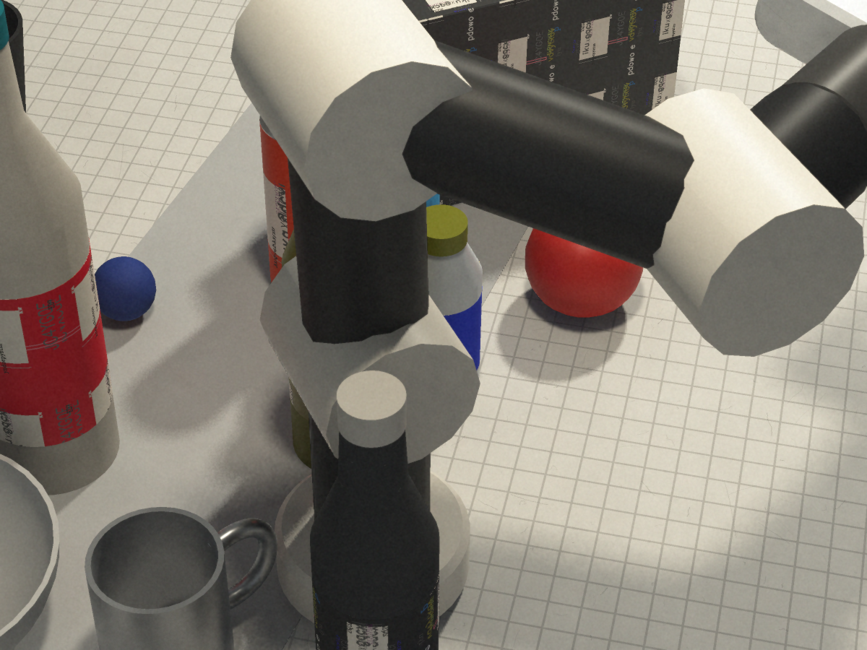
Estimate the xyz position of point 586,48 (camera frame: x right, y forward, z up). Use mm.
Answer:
(98, 1236, 178)

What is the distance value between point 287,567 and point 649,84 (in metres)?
0.45

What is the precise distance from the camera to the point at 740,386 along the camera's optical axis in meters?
1.16

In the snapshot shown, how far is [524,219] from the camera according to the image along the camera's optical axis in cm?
82.0

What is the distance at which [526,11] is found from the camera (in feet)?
3.92

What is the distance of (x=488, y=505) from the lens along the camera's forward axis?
108.6 cm

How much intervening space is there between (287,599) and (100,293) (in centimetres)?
24.8

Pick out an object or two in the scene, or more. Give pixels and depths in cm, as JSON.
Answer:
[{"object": "ball", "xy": [124, 288], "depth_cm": 116.7}]

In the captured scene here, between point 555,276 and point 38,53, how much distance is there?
469 mm

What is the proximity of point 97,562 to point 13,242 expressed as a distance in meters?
0.17

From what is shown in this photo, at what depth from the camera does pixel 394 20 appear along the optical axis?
2.642 feet

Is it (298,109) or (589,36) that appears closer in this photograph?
(298,109)

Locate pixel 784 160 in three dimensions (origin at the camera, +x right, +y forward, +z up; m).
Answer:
(0.146, 0.800, 0.068)

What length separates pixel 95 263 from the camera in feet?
4.05

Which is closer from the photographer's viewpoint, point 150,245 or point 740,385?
point 740,385

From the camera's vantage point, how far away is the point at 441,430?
3.066 feet

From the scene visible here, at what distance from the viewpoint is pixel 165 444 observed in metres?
1.12

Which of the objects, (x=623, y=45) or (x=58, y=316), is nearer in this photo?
(x=58, y=316)
